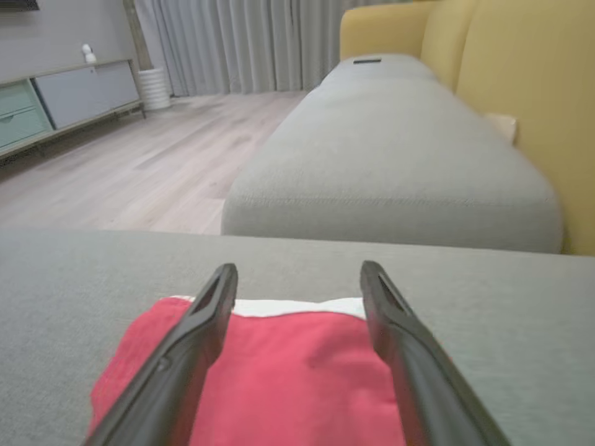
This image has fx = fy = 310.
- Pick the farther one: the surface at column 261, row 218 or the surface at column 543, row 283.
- the surface at column 261, row 218
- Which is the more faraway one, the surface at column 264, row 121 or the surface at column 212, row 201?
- the surface at column 264, row 121
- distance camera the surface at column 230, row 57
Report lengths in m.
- approximately 3.49 metres
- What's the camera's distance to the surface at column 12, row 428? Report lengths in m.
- approximately 0.16 metres
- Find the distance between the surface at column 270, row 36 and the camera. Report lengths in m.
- approximately 3.31 metres
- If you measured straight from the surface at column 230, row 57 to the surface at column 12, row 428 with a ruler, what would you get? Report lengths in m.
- approximately 3.90 metres
